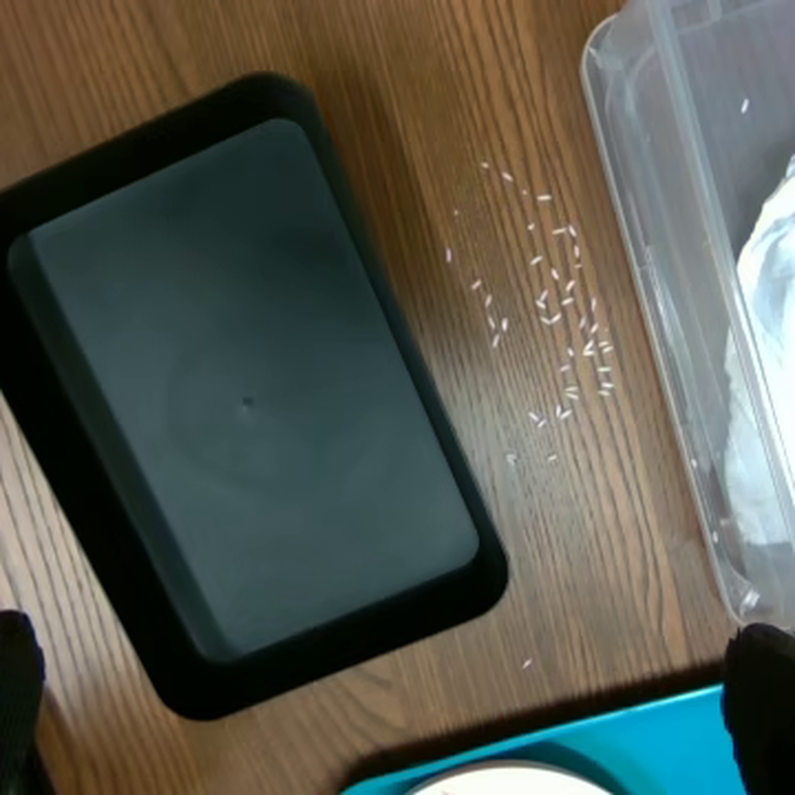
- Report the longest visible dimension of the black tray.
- About 11.3 inches.
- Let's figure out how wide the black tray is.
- About 7.5 inches.
